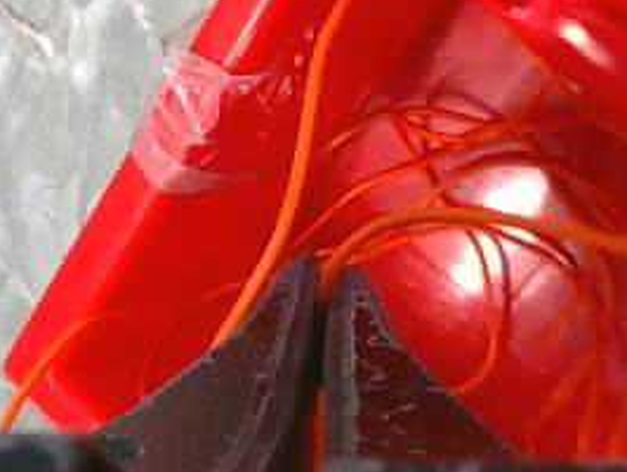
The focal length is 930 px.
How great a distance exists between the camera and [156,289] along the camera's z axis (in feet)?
0.573

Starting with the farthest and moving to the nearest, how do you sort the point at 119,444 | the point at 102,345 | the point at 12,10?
1. the point at 12,10
2. the point at 102,345
3. the point at 119,444

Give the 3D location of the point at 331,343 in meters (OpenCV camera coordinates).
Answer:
(0.002, 0.013, 0.110)

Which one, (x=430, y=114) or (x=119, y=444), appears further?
(x=430, y=114)

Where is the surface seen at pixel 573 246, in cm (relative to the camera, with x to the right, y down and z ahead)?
(5.7, 0.2, 20.1)

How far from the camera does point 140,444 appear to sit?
0.261ft

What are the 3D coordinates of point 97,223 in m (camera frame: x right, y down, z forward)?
(-0.037, -0.002, 0.160)

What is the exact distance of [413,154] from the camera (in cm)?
21.0

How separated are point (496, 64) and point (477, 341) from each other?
0.065m

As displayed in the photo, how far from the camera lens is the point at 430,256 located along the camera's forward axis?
0.713 ft

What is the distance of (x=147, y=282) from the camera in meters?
0.170

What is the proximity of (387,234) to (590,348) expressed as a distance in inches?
2.08

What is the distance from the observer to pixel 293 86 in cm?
15.0

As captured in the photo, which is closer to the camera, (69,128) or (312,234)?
(312,234)

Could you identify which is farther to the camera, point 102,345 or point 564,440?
point 564,440

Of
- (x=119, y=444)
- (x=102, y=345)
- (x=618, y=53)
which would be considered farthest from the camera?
(x=102, y=345)

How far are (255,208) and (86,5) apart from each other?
0.101 meters

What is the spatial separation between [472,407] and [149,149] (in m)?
0.112

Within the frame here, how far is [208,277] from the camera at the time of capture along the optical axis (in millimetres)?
186

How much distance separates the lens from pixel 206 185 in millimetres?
157

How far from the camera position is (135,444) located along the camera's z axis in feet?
0.261

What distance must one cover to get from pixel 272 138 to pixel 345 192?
6.6 centimetres

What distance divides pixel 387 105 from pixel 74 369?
89mm
